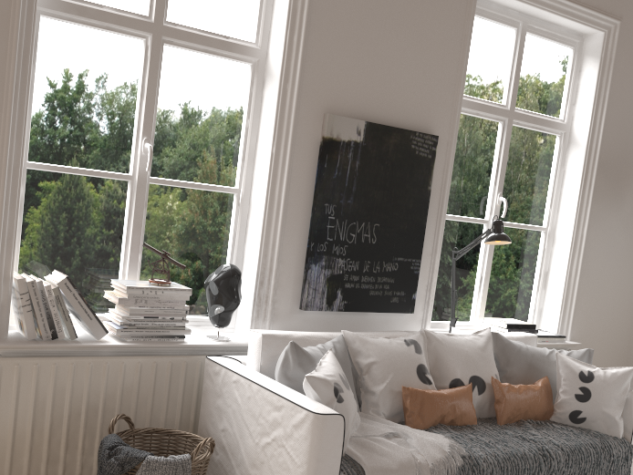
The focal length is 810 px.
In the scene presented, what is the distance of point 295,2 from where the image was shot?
3.61m

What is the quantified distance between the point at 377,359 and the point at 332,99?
1209 millimetres

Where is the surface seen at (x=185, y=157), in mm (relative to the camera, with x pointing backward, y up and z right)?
(-3597, 352, -576)

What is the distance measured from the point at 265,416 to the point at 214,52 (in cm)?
163

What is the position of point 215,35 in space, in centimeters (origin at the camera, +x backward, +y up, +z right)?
(-359, 88, -44)

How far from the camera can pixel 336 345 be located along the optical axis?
3.38m

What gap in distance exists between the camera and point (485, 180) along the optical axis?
183 inches

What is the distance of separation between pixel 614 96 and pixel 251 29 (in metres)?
2.39

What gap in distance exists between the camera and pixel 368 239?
3.91 meters

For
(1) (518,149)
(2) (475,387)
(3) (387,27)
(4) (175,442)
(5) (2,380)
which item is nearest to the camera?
(5) (2,380)

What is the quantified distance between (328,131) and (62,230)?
4.07 feet

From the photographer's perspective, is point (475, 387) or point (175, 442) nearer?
point (175, 442)

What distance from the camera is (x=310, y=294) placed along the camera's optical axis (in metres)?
3.75

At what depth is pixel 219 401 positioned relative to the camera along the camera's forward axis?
322cm

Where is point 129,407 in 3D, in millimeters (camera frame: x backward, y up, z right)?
(-3267, -694, -762)

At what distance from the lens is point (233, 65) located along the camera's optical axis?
12.1 feet

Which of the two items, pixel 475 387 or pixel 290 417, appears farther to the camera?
pixel 475 387

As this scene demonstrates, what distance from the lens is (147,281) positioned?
347cm

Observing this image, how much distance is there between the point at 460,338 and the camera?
379 cm

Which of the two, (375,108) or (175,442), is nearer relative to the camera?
(175,442)

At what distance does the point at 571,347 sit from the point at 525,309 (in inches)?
14.4

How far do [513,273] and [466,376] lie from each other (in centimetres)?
141

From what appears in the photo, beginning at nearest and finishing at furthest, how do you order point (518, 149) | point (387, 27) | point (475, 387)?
point (475, 387) < point (387, 27) < point (518, 149)
